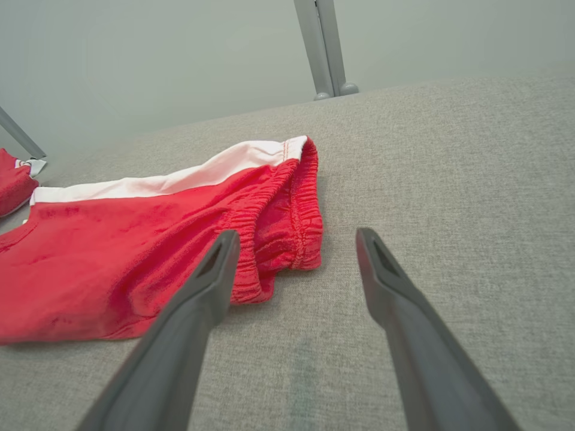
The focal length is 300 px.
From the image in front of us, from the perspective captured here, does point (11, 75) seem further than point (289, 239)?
Yes

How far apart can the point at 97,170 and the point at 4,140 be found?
80.5 cm

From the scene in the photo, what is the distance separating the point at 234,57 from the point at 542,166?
59.1cm

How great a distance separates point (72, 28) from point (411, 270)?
836 mm

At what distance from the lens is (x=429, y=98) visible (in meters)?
0.280

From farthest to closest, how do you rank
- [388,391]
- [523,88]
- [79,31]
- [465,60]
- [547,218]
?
[79,31]
[465,60]
[523,88]
[547,218]
[388,391]

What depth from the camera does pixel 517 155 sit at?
0.626 ft

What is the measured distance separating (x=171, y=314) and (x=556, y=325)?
154mm

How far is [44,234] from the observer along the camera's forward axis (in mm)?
258

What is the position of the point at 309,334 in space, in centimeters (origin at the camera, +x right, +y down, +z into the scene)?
(1.2, 6.0, 14.9)

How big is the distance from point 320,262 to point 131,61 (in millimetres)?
722

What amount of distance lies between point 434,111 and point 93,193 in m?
0.314

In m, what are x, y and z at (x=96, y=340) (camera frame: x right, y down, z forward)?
(-0.121, 0.079, 0.186)

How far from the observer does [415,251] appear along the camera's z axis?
0.535 feet

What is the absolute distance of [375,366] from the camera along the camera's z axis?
0.133 m

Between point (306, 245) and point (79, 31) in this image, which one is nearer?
point (306, 245)

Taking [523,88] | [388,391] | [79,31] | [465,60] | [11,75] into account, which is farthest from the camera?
[11,75]

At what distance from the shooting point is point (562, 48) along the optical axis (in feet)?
1.612

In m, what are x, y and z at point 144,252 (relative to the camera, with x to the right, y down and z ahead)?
(-0.086, 0.023, 0.179)

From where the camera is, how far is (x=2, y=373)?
0.195 meters

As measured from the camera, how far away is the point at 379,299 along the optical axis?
0.269 feet

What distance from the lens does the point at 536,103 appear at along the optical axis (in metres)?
0.226

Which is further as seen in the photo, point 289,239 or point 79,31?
point 79,31
